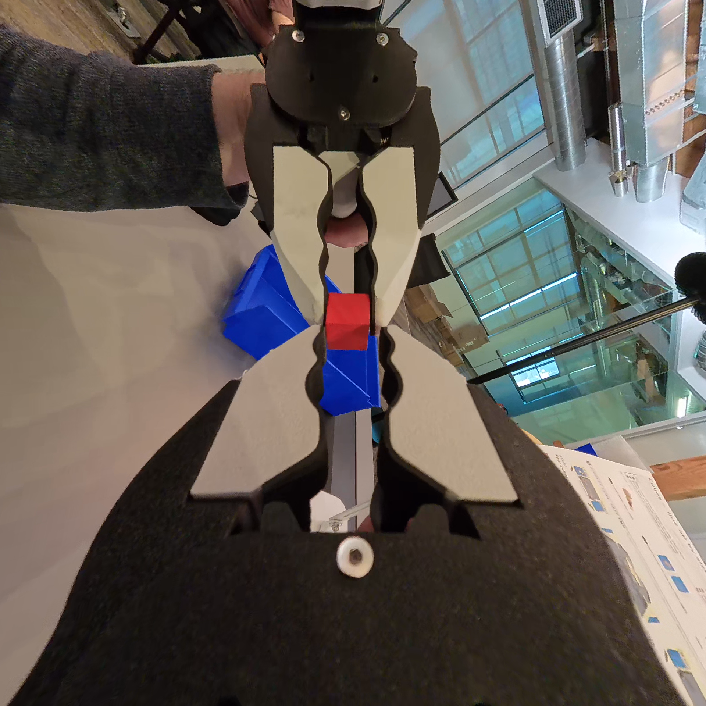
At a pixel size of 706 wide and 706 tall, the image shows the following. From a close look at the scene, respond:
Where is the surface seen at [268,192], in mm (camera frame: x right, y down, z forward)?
(-40, -75, 140)

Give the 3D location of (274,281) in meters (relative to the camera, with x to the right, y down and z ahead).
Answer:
(-0.155, -0.141, 0.581)

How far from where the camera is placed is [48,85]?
0.187 meters

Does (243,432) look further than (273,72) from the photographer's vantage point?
No

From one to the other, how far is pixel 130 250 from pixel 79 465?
0.261 metres

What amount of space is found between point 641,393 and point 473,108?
460.1 centimetres

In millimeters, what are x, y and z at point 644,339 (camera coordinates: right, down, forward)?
(3535, -167, 3589)

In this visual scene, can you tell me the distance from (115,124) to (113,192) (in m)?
0.047

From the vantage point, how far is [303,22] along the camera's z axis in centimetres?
14.1

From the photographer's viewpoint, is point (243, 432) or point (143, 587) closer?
point (143, 587)

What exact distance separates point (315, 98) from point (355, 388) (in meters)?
0.402

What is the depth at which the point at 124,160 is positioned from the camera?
210 millimetres

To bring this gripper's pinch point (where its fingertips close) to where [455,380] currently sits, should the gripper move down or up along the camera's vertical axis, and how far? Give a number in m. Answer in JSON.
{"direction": "down", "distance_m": 0.019}

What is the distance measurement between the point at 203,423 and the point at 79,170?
252 millimetres

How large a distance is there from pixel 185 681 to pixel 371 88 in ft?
0.653

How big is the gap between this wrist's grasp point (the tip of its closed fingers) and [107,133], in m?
0.223

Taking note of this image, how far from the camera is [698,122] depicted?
8.566 feet

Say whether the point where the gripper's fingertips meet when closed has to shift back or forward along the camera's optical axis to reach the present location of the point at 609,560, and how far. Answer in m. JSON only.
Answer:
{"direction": "back", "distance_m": 0.090}

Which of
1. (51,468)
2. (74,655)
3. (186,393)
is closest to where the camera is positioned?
(74,655)

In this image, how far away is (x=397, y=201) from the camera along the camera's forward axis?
5.67 inches

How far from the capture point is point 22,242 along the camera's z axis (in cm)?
28.4

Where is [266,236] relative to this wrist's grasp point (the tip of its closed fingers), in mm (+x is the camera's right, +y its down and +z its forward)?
(-196, -250, 522)

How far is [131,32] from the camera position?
171.8 cm

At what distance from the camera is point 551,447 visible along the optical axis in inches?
16.18

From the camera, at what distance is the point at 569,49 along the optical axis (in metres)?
3.161

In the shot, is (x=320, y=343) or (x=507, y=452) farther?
(x=320, y=343)

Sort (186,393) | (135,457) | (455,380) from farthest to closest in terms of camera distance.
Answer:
(186,393)
(135,457)
(455,380)
